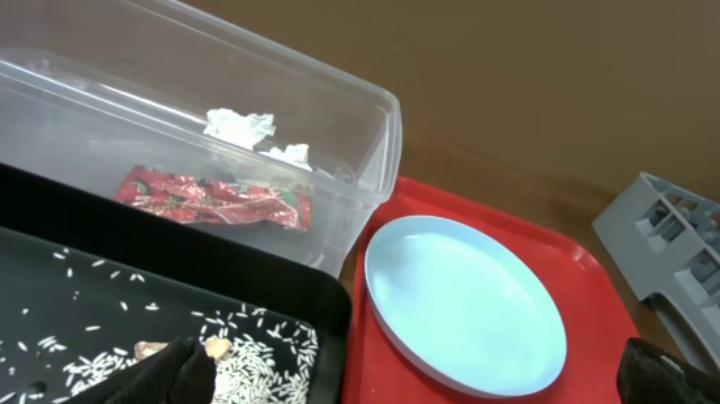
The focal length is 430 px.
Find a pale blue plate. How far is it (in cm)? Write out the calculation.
Position in the image: (465, 311)
Edges: (373, 236), (553, 380)
Size in pixels = sqrt((553 - 373)**2 + (380 - 236)**2) = 231 px
Real size ~ 18.2 cm
Distance = focal length * real size / size in pixels = 430 * 18.2 / 231 = 33.9 cm
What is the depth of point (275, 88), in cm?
38.7
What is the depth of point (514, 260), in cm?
42.1
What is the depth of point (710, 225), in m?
0.625
